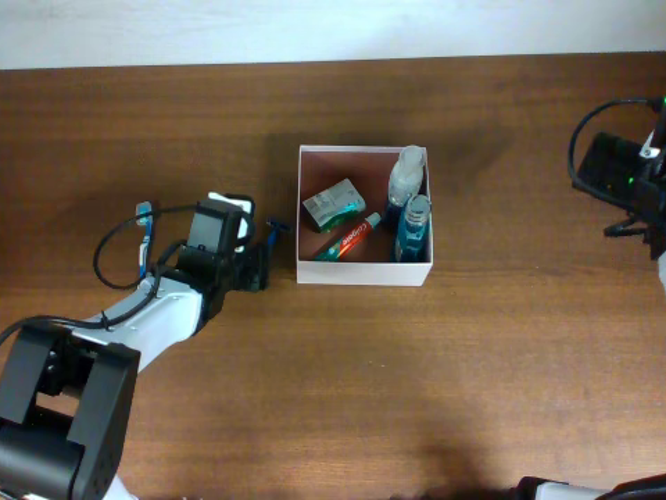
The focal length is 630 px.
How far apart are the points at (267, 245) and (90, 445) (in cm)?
45.0
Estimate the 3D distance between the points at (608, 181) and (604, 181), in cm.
0.4
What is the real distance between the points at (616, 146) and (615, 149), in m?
0.003
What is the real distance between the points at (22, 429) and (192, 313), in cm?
21.4
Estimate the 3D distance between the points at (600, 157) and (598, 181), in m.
0.031
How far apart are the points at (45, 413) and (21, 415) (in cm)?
2.4
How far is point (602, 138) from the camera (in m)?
0.680
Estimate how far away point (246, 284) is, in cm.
85.2
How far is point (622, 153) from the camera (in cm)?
65.9
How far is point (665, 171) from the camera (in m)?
0.555
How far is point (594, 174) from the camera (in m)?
0.691
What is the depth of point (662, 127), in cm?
56.1
